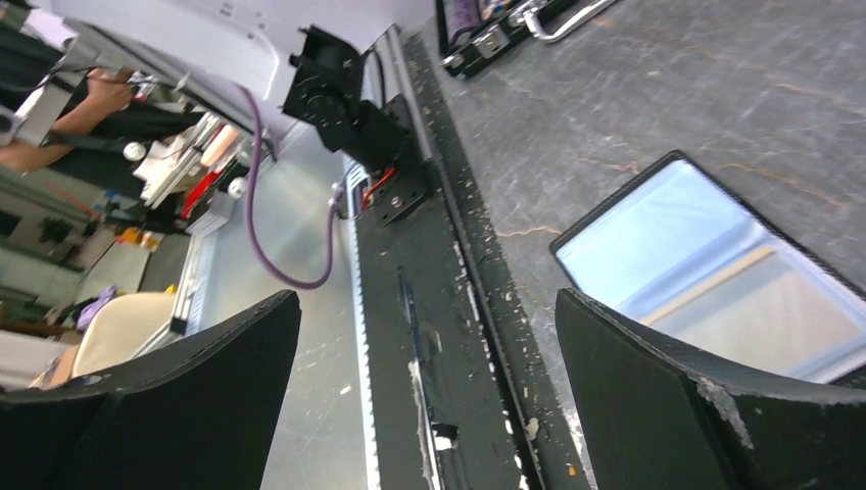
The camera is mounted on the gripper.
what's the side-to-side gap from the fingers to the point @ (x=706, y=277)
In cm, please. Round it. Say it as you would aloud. fifteen centimetres right
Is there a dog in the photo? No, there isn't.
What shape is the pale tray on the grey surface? It looks rectangular.
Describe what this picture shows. Two dark gripper fingers are in front of a work area with a grey marbled surface, a pale tray with a dark rim, a black mechanical part with a purple cable, and a cluttered room with a person's arm in the background.
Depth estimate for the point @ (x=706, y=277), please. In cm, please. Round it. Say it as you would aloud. twenty-three centimetres
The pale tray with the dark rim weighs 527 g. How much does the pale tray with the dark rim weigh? It weighs 527 g.
